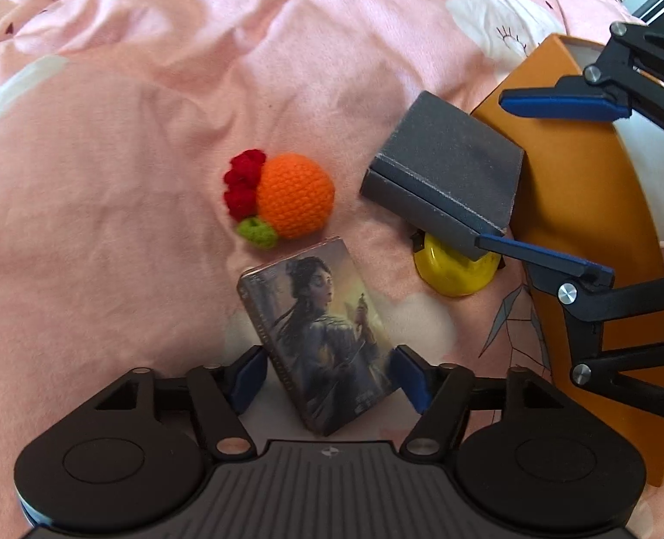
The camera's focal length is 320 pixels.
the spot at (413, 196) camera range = 12.3 cm
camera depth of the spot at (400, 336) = 14.9 cm
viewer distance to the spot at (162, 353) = 10.7 cm
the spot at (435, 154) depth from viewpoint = 12.2 cm
